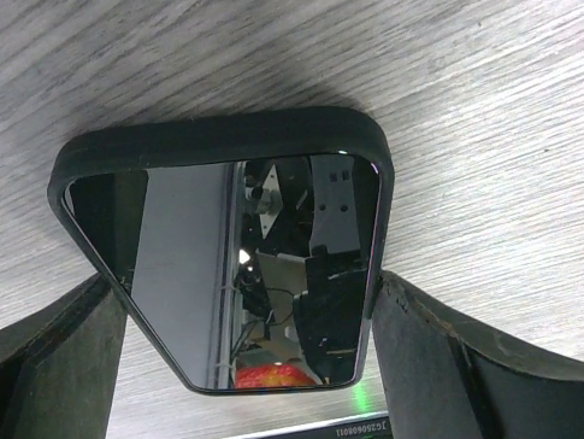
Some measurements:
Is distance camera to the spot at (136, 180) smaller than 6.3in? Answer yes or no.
Yes.
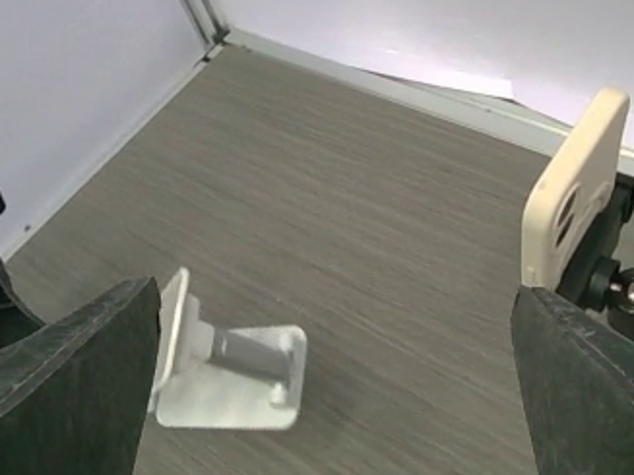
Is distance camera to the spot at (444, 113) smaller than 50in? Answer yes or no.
Yes.
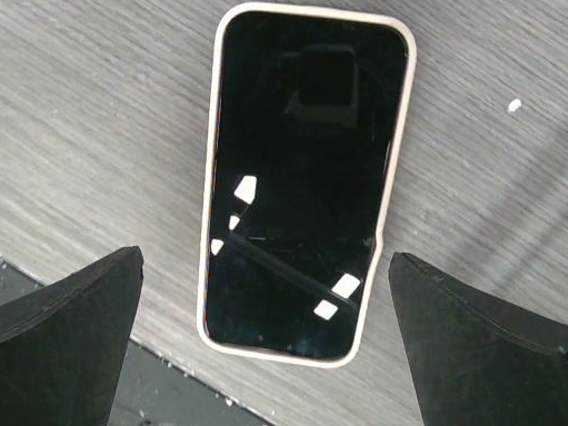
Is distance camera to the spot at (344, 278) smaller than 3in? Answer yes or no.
No.
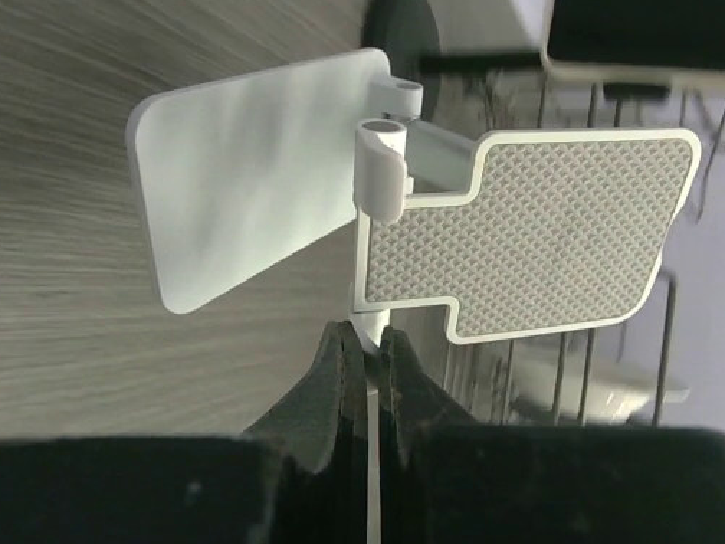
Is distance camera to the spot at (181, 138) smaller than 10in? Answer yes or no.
Yes.
